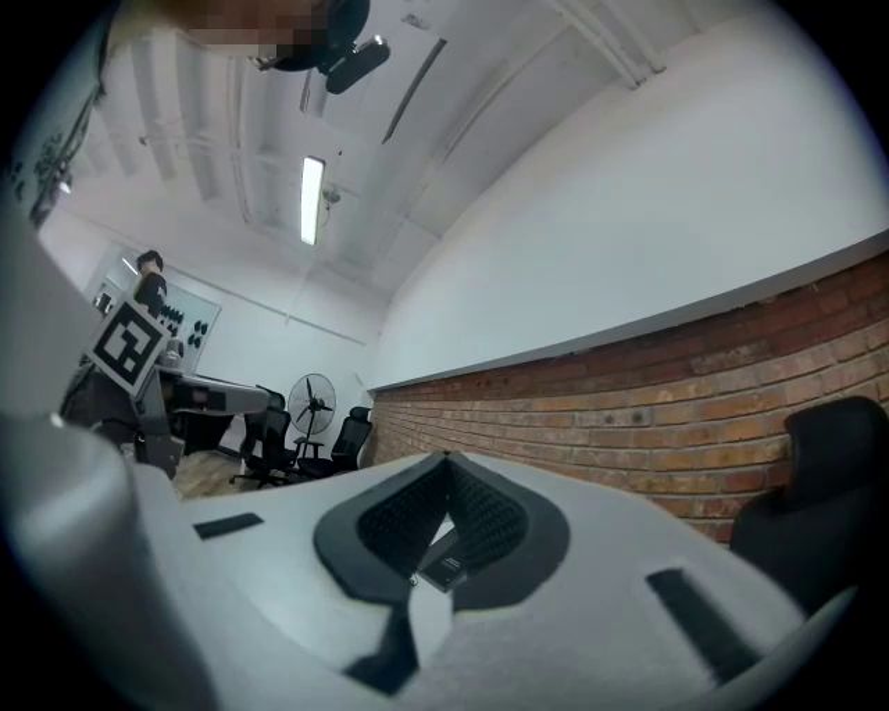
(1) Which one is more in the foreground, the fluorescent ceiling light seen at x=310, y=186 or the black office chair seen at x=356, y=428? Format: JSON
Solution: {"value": "fluorescent ceiling light"}
